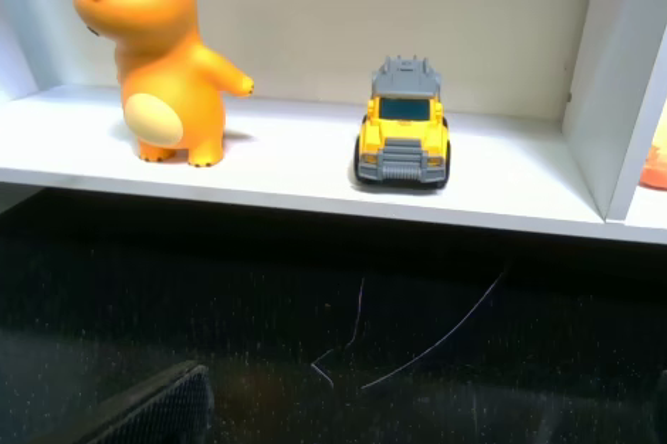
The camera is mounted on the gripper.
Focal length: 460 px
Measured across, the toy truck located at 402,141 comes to 2.1 inches.
